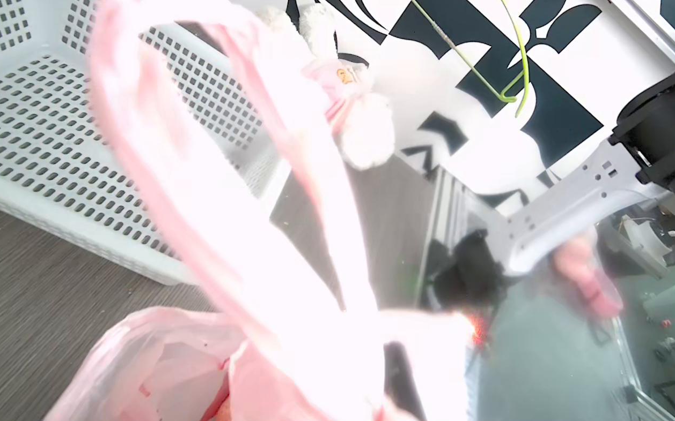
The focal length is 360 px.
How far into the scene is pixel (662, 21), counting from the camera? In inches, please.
19.3 inches
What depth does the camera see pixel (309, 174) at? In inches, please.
2.9 inches
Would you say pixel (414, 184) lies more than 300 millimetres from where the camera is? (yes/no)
yes
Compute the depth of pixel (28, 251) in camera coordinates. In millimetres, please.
357 millimetres
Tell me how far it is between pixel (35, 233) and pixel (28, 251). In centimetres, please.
1.7 centimetres
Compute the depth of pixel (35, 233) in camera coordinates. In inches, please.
14.4 inches
